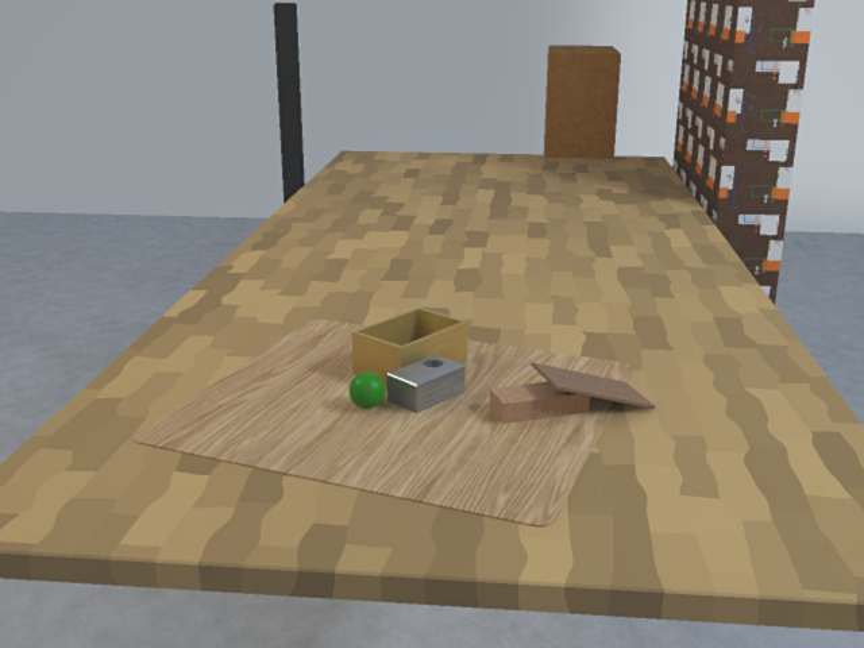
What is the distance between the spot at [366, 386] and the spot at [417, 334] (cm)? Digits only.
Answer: 20
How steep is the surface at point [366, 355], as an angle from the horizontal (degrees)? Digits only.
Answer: 90
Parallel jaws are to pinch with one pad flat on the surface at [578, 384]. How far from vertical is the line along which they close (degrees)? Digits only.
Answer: 17
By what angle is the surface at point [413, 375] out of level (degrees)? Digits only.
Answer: 1
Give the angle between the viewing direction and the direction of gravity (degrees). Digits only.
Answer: 70
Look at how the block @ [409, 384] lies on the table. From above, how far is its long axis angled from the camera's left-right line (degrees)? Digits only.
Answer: 46
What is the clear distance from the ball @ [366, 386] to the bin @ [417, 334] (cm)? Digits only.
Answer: 4
